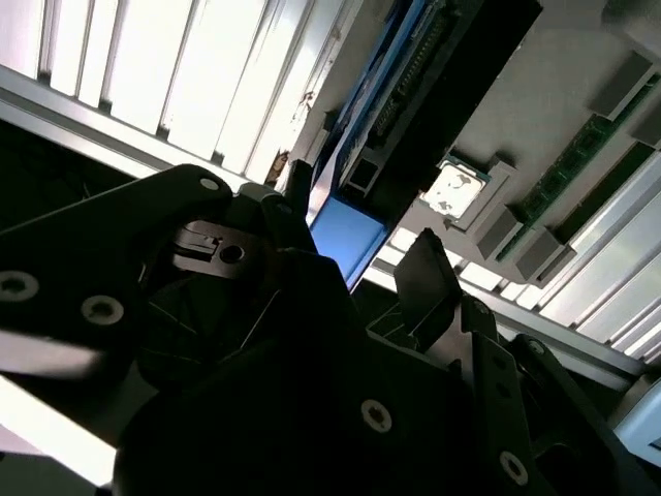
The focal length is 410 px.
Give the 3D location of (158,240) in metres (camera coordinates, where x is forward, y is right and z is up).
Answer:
(0.085, -0.035, 0.001)

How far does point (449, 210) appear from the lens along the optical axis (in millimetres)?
274

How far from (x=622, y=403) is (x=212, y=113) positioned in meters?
0.424

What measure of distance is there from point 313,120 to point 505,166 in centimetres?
12.6

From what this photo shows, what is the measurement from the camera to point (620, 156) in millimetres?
262

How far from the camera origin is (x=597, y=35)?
9.06 inches

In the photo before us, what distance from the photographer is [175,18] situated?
0.790 feet

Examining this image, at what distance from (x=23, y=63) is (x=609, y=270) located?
1.436 feet

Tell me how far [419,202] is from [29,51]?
26.7 cm

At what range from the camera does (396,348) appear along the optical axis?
90 millimetres

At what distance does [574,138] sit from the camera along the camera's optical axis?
0.256m

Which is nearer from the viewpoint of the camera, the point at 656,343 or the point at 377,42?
the point at 377,42

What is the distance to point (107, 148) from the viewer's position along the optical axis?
0.283 m

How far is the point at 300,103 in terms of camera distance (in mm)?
264

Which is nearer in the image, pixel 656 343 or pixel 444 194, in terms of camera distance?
pixel 444 194

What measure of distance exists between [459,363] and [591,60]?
23.0 cm

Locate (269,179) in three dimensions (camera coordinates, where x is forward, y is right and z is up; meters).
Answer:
(0.293, -0.043, 0.048)

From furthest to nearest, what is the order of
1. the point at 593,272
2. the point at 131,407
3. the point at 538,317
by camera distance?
the point at 538,317
the point at 593,272
the point at 131,407

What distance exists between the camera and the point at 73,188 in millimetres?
1203

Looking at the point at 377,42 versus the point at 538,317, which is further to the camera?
the point at 538,317

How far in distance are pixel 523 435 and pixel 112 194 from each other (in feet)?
0.312

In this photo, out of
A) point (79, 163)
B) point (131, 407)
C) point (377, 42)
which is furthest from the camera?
point (79, 163)

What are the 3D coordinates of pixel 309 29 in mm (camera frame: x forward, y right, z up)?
(242, -12, 129)
